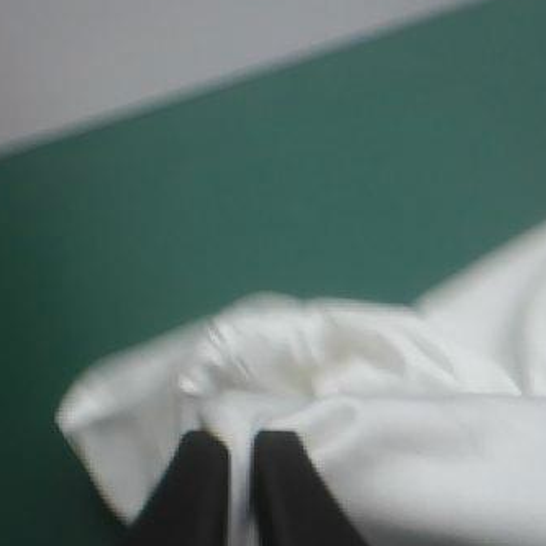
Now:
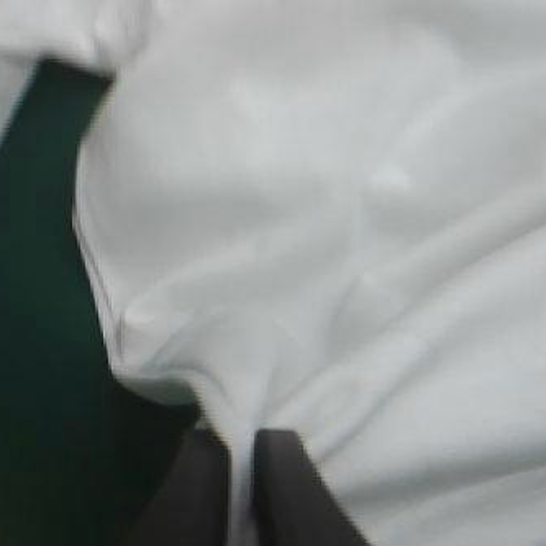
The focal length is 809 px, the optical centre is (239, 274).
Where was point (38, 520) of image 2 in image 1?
out of view
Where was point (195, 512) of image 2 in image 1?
on the gripper
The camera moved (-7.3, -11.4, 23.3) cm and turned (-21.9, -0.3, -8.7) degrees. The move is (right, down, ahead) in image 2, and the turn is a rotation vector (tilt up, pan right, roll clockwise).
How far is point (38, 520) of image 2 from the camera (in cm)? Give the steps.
Match in image 1: out of view, so can't triangulate
Depth by eye ≈ 23.7 cm
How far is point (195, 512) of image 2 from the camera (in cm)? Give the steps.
Match in image 1: it moves with the camera, so can't triangulate
Depth by eye ≈ 9.1 cm
